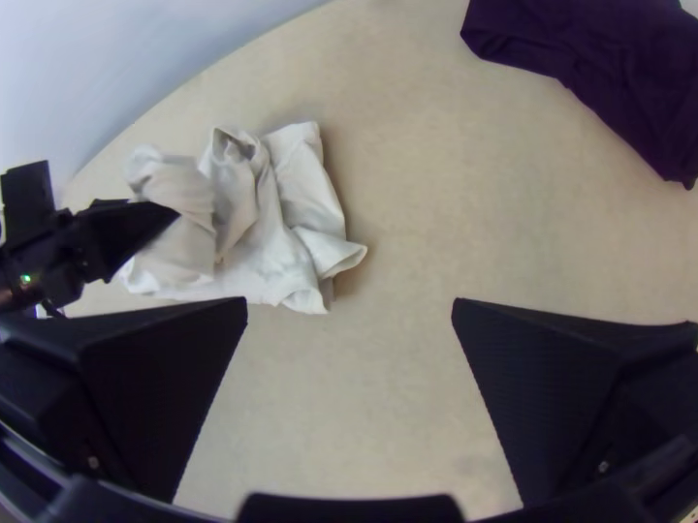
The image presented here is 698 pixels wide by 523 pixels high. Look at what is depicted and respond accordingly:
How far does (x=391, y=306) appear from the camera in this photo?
287mm

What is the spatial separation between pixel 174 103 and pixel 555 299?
55.0cm

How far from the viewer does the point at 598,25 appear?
0.16 meters

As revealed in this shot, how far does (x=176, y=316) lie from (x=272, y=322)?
10.78 inches

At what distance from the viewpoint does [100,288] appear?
0.51 meters

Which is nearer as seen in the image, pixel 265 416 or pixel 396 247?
pixel 396 247

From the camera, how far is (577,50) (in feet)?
0.60

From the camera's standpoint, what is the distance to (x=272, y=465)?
1.115 feet

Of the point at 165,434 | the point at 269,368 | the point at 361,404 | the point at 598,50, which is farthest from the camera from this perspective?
the point at 269,368

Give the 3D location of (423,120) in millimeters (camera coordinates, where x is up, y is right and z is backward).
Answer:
(126, 67, -275)

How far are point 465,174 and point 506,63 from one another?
11.7cm

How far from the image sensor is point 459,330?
0.342 feet

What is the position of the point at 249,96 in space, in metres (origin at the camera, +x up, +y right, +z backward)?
(0.199, -0.123, -0.358)

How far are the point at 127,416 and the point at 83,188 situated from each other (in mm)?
775

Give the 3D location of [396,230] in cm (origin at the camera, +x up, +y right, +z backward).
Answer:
(2.6, 4.1, -28.5)

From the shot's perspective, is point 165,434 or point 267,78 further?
point 267,78

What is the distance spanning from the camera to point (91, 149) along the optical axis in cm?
53.7

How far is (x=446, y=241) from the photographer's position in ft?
0.88

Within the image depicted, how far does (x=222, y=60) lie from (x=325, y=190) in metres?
0.28

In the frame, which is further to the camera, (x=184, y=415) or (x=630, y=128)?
(x=630, y=128)

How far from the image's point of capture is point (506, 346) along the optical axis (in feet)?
0.25

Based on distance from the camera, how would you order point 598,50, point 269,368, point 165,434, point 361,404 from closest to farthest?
point 165,434
point 598,50
point 361,404
point 269,368

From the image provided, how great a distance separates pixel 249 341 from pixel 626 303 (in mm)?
370
